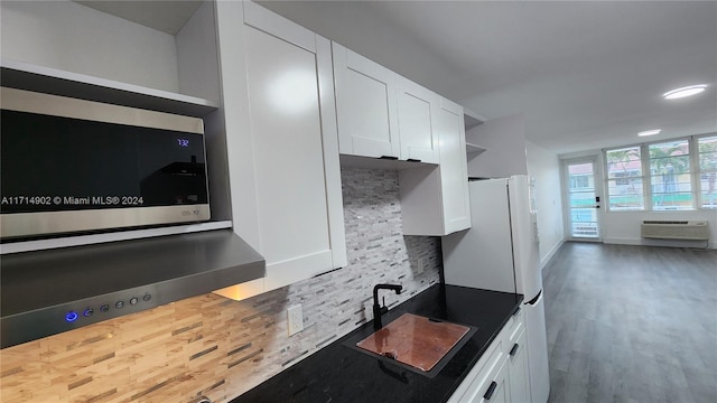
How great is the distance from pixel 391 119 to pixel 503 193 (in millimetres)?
1065

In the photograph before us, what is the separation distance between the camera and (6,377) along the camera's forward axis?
0.74 m

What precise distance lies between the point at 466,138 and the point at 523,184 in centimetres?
91

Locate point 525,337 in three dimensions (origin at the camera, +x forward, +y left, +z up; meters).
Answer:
(1.96, -1.11, -0.91)

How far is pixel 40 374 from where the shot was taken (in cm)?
79

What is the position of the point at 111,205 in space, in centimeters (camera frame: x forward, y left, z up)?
(68, 57, -1)

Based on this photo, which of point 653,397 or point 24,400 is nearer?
point 24,400

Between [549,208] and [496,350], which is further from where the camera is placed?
[549,208]

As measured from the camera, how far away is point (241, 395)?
1.16 metres

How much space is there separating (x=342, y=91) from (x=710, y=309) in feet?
16.8

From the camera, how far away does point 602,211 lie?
24.4ft

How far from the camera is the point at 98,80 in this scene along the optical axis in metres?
0.68

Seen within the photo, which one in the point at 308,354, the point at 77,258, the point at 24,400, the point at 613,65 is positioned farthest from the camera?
the point at 613,65

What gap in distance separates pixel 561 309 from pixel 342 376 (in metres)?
3.80

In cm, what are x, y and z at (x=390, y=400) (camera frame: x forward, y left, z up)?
(110, -12, -74)

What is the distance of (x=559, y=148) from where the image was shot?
6.73 metres

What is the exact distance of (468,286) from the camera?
2.25 meters

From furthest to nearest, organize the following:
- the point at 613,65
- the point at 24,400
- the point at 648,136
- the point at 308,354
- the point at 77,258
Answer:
the point at 648,136 → the point at 613,65 → the point at 308,354 → the point at 24,400 → the point at 77,258

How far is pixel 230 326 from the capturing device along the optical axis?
3.77 ft

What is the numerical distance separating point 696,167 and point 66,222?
380 inches

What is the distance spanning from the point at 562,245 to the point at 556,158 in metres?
2.24

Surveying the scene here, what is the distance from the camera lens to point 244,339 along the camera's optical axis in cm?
119

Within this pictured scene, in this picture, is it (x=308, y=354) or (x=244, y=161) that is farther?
(x=308, y=354)
